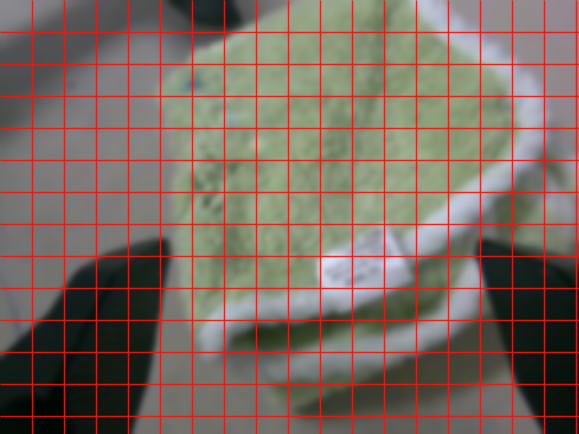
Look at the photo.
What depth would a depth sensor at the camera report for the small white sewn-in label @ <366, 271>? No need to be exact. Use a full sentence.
From the lens, the small white sewn-in label @ <366, 271> is about 13 cm away.

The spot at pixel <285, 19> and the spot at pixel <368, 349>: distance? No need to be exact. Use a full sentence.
A straight line from the spot at pixel <285, 19> to the spot at pixel <368, 349> would be 14 cm long.

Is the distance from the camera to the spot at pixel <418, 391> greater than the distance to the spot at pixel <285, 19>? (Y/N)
N

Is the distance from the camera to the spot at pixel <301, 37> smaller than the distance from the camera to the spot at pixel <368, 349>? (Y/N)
N

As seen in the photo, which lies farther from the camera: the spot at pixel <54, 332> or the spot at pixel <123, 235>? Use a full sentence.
Of the spot at pixel <54, 332> and the spot at pixel <123, 235>, the more distant from the viewpoint is the spot at pixel <123, 235>.

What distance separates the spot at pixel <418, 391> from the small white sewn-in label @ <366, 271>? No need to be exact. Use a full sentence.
From the spot at pixel <418, 391> to the small white sewn-in label @ <366, 271> it is 6 cm.

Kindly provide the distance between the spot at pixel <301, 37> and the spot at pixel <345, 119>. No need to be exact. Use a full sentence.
From the spot at pixel <301, 37> to the spot at pixel <345, 119> it is 5 cm.

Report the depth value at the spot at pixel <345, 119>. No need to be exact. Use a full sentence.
The estimated depth of the spot at pixel <345, 119> from the camera is 16 cm.

